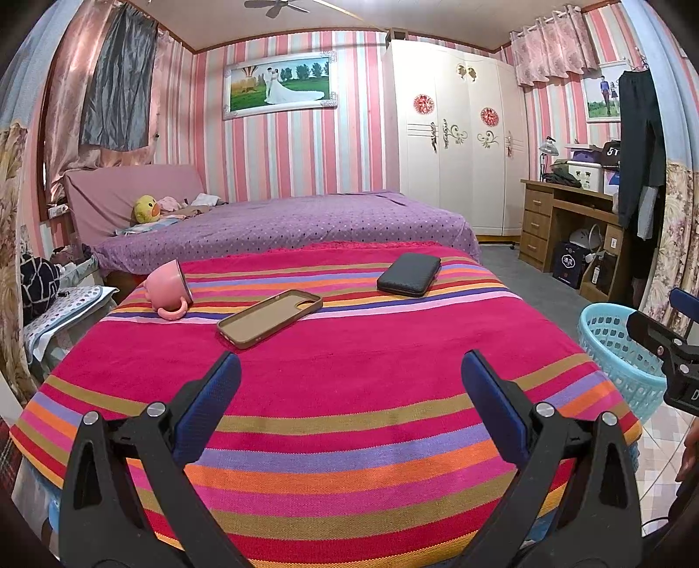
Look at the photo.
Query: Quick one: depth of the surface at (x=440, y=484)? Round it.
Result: I'd say 5in.
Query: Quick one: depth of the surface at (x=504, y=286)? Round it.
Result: I'd say 17in.
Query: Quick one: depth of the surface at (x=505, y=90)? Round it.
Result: I'd say 82in.
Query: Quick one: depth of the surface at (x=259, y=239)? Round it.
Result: I'd say 44in.
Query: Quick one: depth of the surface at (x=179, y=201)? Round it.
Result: I'd say 88in.
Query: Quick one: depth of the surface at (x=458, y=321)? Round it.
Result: I'd say 13in.
